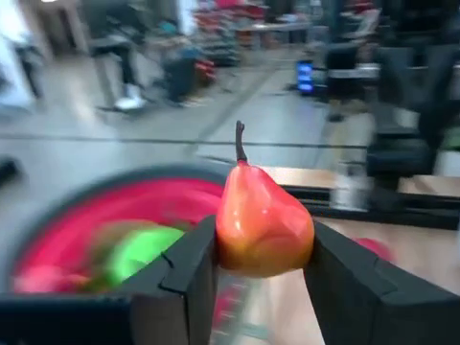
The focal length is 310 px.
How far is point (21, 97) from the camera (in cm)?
445.0
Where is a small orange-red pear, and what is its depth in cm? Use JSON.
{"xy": [263, 222], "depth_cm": 8.5}
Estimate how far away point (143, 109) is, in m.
4.214
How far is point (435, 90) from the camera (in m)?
0.292
